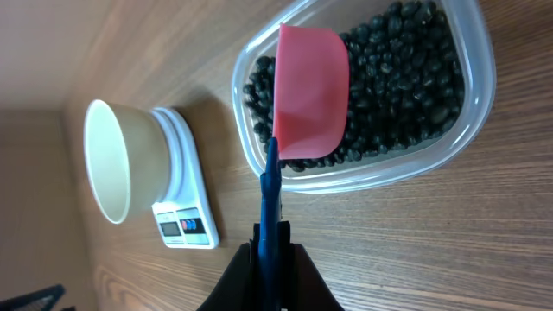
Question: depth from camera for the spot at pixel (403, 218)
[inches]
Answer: approx. 8.6 inches

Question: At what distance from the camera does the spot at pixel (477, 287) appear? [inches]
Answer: approx. 7.5 inches

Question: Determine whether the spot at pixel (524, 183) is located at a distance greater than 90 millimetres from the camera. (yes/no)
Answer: yes

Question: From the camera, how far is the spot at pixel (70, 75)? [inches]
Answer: approx. 30.6 inches

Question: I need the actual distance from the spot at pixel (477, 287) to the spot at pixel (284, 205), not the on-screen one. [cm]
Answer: approx. 17.5 centimetres

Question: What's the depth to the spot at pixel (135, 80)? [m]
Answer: approx. 0.518 metres

